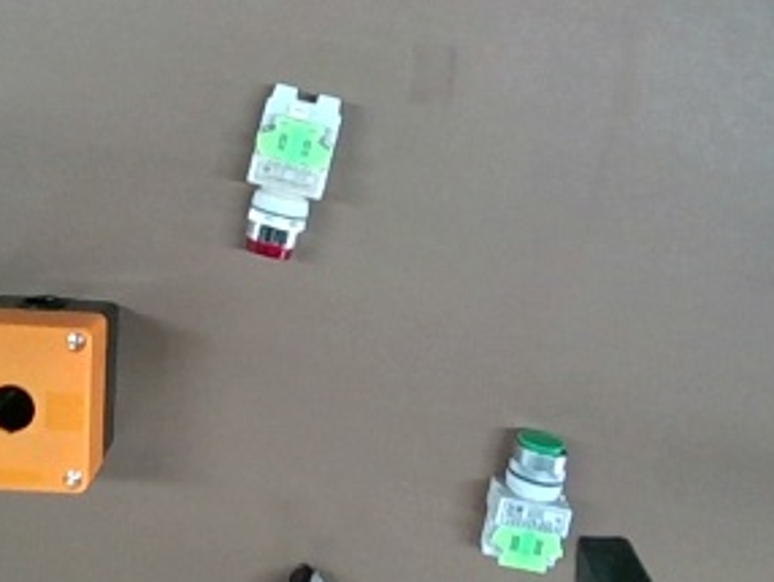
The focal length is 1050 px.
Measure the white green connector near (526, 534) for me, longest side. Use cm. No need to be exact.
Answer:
about 7 centimetres
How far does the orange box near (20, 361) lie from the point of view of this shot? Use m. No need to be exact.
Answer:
about 0.47 metres
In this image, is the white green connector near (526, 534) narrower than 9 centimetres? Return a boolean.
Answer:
true
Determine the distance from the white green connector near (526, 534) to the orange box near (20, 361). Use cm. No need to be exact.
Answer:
about 26 centimetres
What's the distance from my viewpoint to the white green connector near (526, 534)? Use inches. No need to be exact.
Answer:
about 20 inches
